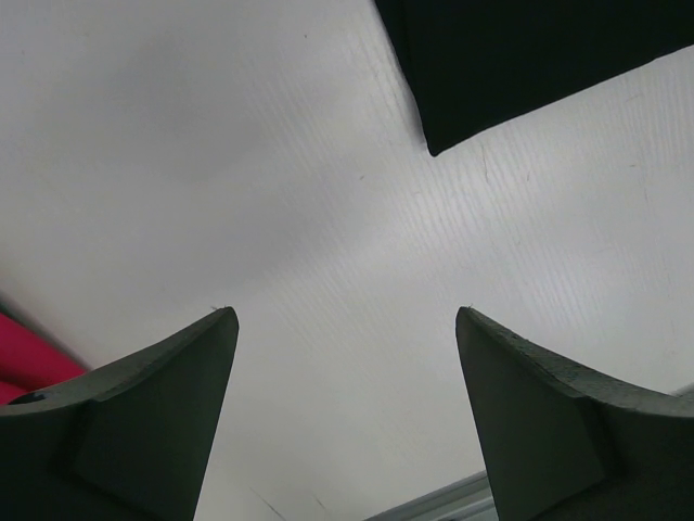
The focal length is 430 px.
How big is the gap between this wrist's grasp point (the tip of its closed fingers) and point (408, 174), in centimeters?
14.1

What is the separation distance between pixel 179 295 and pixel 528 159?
9.62 inches

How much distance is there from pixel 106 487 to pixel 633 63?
11.75 inches

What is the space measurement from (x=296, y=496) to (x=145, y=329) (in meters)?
0.216

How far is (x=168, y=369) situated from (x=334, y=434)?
0.951 ft

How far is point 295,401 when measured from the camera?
1.113ft

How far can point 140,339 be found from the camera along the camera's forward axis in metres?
0.303

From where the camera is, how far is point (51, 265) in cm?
27.3

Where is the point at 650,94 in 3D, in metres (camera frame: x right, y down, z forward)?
(0.182, -0.106, 0.245)

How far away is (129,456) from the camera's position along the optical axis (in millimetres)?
79

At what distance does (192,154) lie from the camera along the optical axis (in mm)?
247

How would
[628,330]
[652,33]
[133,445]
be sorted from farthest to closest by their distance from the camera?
[628,330] → [652,33] → [133,445]

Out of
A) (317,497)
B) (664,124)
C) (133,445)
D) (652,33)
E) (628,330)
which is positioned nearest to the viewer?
(133,445)

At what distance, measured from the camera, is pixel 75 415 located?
0.211ft

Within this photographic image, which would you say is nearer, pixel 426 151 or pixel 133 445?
pixel 133 445

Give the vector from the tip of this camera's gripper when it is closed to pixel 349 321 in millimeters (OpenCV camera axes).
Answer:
(6, 18, 158)

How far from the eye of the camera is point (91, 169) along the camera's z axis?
9.72 inches

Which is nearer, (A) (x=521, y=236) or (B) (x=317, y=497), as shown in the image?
(A) (x=521, y=236)

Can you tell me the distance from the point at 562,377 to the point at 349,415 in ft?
0.937

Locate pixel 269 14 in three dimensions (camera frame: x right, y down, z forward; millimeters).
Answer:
(-39, -134, 217)

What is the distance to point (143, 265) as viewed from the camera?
0.277 metres

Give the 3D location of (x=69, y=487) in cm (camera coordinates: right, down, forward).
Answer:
(-4.2, 3.3, 6.5)

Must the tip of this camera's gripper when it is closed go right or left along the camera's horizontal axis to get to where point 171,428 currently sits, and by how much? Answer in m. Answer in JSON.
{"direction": "left", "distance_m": 0.038}

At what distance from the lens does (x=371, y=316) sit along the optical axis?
12.06 inches

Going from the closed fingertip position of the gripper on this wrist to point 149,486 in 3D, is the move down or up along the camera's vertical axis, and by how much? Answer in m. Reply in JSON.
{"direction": "down", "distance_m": 0.027}

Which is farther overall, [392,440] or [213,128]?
[392,440]

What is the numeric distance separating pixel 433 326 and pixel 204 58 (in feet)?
0.747
